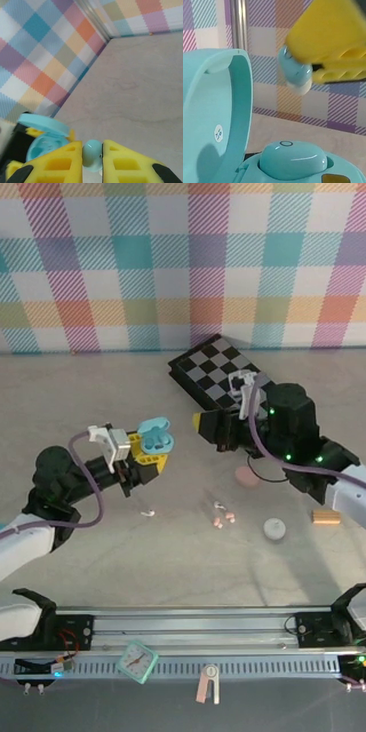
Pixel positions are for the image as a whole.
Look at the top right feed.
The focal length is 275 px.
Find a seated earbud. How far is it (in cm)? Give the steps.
Location: (292, 159)
Edge pixels: (260, 160), (327, 160)
Size in pixels = 327 - 260 = 67 px
Actual size: about 2.1 cm
Depth = focal length * actual size / size in pixels = 275 * 2.1 / 67 = 8.6 cm
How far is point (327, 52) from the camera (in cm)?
12.6
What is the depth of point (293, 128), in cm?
75.6
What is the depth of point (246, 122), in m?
0.096
